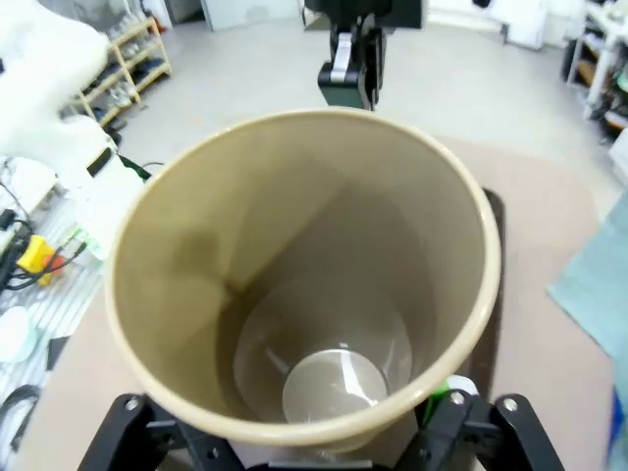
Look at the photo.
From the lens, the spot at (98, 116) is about 2.21 m away.
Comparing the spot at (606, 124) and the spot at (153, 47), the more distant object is the spot at (153, 47).
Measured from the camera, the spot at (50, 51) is 0.35 m away.
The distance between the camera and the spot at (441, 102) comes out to 2.10 m.
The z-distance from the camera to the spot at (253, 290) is 0.15 m.
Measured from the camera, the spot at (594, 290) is 0.32 m away.
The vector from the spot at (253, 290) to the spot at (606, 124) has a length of 2.84 m.
